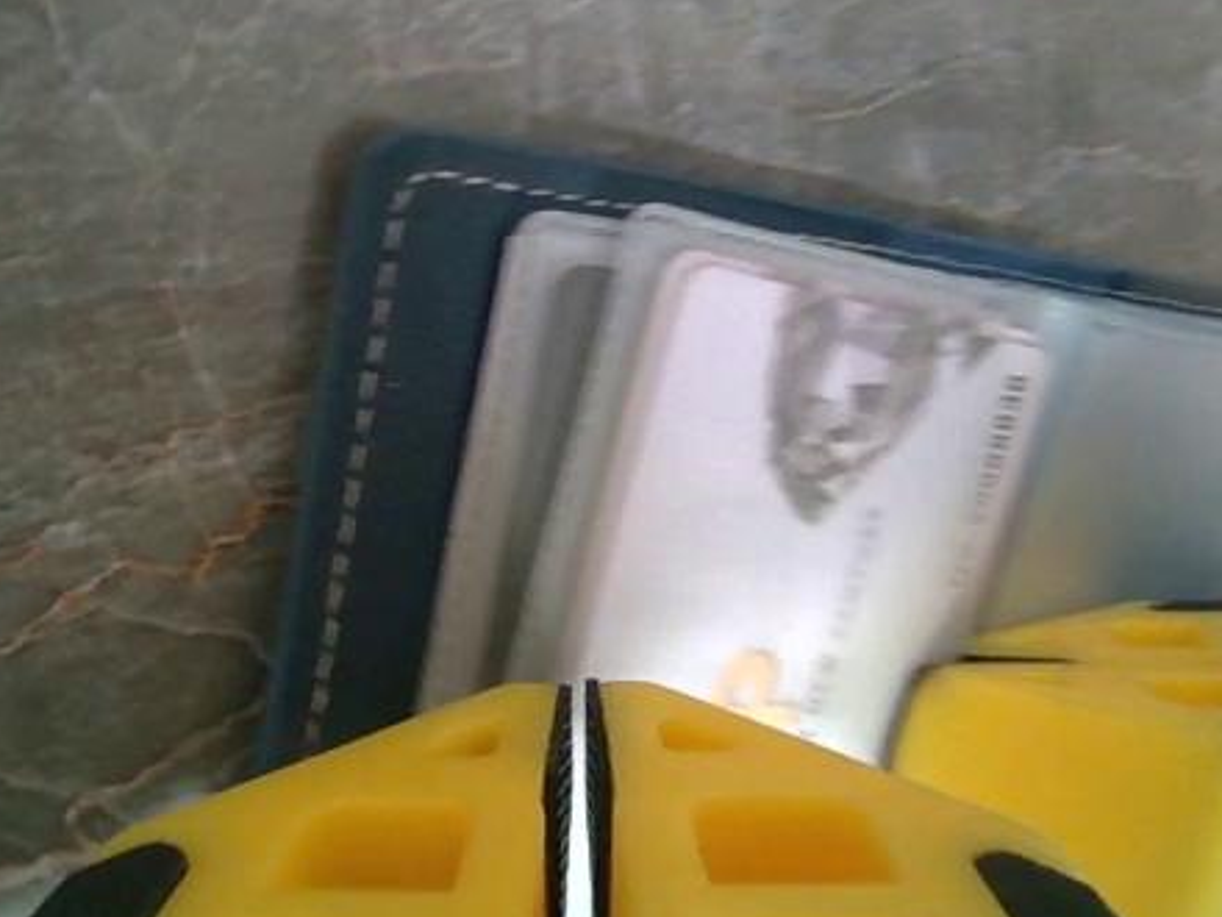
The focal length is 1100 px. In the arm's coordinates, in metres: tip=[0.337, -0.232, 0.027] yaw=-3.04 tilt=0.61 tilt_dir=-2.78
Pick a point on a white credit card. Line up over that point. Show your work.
White credit card: pixel (815, 437)
Where the gripper would land: (526, 682)
Offset right in the image ≈ 0.034 m
Offset up in the image ≈ 0.017 m
Image right, in the arm's axes = (cos(yaw), sin(yaw)) = (cos(-3.04), sin(-3.04)) = (-0.995, -0.101)
Image up, in the arm's axes = (-sin(yaw), cos(yaw)) = (0.101, -0.995)
Move = offset right × image right + offset up × image up = 0.034 × (-0.995, -0.101) + 0.017 × (0.101, -0.995) = (-0.032, -0.020) m
Goal = tip + move = (0.337, -0.232) + (-0.032, -0.020) = (0.305, -0.252) m
Distance to move = √((-0.032)² + (-0.020)²) = 0.038 m
Lined up to begin with (within 0.02 m)? 0.038 ≥ 0.02, so no
